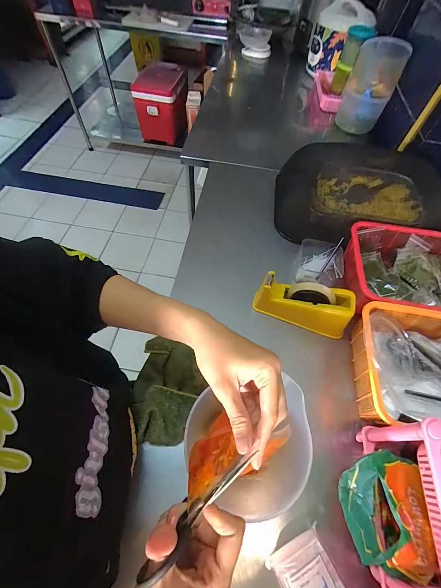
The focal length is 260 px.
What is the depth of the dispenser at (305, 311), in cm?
55.5
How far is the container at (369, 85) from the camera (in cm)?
95.3
